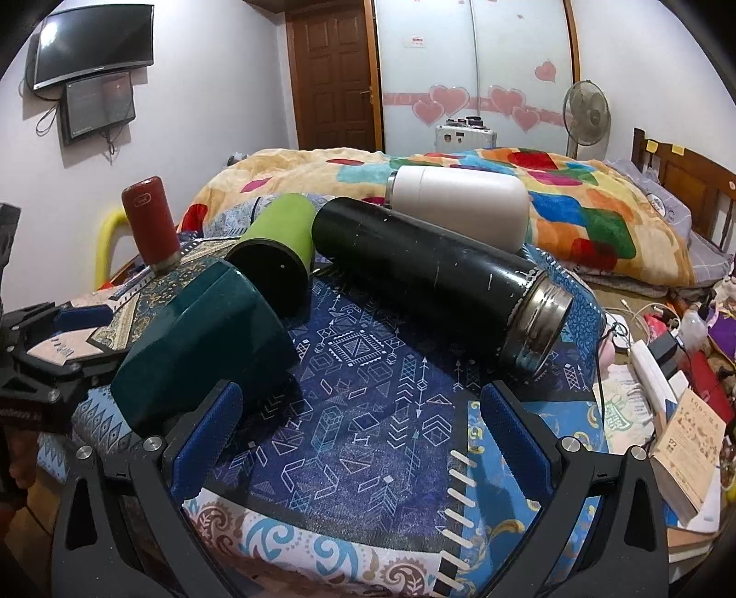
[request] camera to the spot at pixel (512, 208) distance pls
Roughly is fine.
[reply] Roughly 22 centimeters.
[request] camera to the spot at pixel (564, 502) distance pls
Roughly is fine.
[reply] Roughly 4 centimeters.
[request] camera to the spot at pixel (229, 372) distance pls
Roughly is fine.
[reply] Roughly 11 centimeters.
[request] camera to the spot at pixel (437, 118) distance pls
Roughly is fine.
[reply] Roughly 164 centimeters.
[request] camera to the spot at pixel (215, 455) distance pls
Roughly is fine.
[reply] Roughly 8 centimeters.
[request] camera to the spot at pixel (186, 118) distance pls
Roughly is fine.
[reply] Roughly 119 centimeters.
